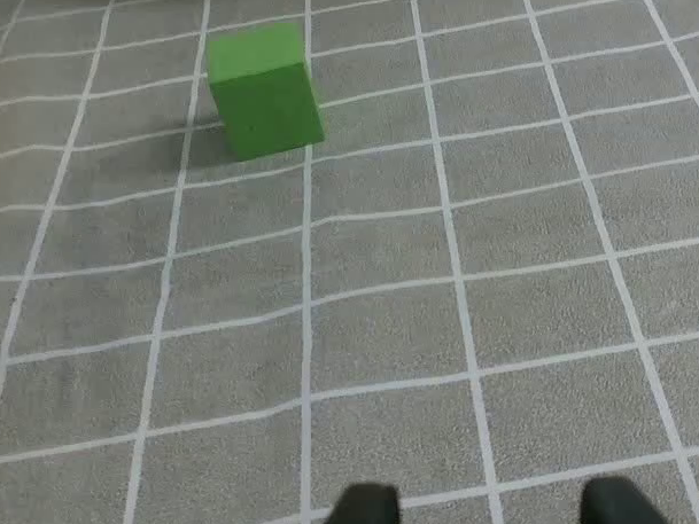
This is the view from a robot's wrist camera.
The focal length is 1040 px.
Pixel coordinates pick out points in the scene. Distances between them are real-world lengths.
**Question:** Kindly provide the distance between pixel (351, 481) and pixel (616, 345).
**Answer:** Roughly 8.6 cm

**Question:** How far is pixel (433, 190) from me, looking through this camera?
**Answer:** Roughly 36.8 cm

**Question:** Ranking pixel (10, 216) and pixel (351, 481) by distance from the camera, which comes out farther?
**Answer:** Pixel (10, 216)

**Question:** Depth reading at pixel (355, 366)?
**Answer:** Roughly 31.0 cm

**Question:** From this vantage point, how far off is pixel (98, 376)?
**Answer:** Roughly 33.0 cm

**Question:** So how far is pixel (433, 190) from pixel (10, 216)?
**Answer:** Roughly 16.2 cm

**Question:** What depth does the camera see pixel (417, 382) at?
**Answer:** Roughly 30.0 cm

**Question:** How far into the scene is pixel (616, 345), counting from the camera?
**Answer:** Roughly 29.5 cm

